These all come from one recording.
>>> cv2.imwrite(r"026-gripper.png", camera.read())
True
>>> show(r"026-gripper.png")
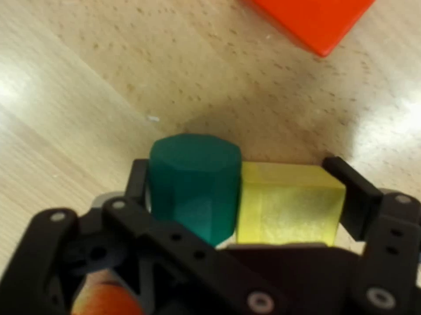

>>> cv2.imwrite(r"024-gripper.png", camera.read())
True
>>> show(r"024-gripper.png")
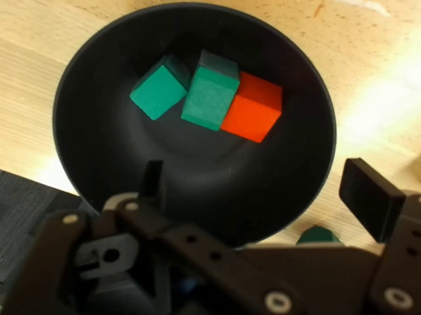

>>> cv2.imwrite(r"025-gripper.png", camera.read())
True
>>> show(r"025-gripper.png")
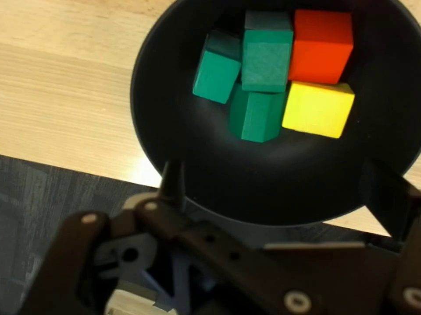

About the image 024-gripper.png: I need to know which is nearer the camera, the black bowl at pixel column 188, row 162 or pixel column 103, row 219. pixel column 103, row 219
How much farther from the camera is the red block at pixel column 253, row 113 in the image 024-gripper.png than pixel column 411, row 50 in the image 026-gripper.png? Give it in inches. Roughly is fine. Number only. 2
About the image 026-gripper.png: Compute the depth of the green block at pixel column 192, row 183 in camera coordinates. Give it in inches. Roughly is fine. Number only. 5
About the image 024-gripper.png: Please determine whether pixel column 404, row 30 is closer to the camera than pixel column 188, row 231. Nope.
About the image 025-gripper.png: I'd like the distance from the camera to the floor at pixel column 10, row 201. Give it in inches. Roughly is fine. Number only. 65
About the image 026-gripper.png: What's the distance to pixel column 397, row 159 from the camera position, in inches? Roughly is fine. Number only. 7
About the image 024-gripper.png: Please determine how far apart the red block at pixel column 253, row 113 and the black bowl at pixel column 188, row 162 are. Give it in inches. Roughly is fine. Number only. 3
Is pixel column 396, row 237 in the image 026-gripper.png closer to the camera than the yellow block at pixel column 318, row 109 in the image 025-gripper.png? Yep.
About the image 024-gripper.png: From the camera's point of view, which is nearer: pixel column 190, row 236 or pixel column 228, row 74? pixel column 190, row 236
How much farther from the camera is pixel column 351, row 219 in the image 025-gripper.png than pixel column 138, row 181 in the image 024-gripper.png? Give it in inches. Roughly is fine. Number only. 2
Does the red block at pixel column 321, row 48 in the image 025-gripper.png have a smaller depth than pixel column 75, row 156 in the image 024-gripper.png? Yep.
